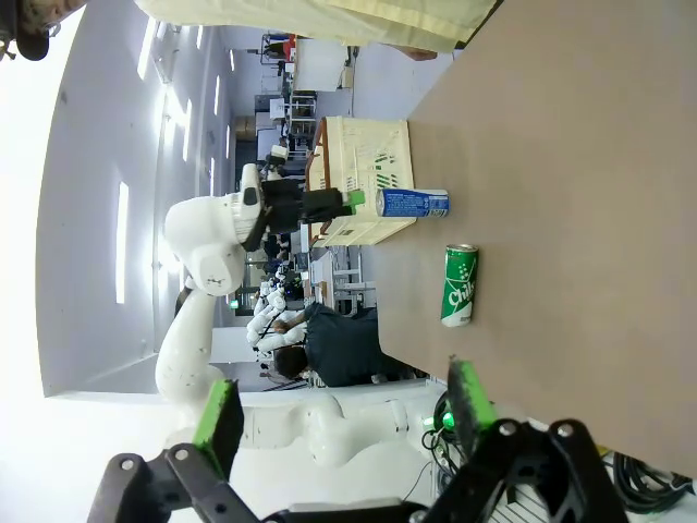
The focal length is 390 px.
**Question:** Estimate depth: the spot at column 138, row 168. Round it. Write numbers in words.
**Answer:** Eleven feet.

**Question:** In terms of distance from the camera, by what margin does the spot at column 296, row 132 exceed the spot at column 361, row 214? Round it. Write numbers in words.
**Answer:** Fifteen feet.

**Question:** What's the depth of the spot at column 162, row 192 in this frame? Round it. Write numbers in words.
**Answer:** Twelve feet.

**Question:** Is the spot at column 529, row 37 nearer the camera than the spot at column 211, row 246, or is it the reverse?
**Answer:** The spot at column 529, row 37.

